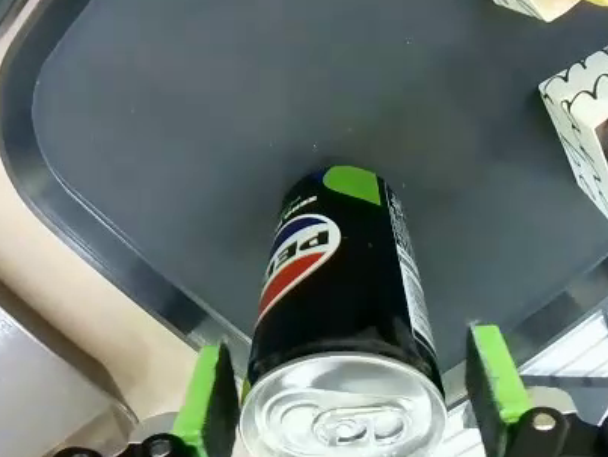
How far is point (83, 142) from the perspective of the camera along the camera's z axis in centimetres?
22.2

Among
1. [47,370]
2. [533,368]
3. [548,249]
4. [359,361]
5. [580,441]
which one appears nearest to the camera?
[580,441]

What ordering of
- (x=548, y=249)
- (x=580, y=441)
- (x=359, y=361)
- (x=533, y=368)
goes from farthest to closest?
(x=533, y=368), (x=548, y=249), (x=359, y=361), (x=580, y=441)

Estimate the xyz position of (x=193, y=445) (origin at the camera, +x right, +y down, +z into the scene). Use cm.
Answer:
(-2.1, 4.1, 9.6)

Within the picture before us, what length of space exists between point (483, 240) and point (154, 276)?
15.3cm

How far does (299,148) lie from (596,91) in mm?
118

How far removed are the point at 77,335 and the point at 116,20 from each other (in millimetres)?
169

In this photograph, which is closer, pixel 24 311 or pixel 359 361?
pixel 359 361

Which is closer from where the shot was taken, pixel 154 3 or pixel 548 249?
pixel 154 3

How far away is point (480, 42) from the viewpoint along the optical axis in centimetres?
19.5

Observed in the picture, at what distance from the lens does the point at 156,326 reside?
0.885 feet

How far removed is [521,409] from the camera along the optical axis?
3.71 inches

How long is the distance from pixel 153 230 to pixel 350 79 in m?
0.110

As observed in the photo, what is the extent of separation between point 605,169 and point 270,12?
0.132m

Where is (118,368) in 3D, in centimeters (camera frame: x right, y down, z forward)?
(-10.4, 7.9, 28.7)

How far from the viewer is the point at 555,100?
18.5 cm

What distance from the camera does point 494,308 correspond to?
0.254m

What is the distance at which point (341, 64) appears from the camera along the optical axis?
0.202 metres

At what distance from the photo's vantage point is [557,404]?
95 millimetres

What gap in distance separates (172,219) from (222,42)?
0.082m

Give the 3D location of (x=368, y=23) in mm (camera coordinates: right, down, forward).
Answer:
(24, -77, 194)

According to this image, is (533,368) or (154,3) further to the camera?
(533,368)

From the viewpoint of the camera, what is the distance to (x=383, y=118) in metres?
0.212
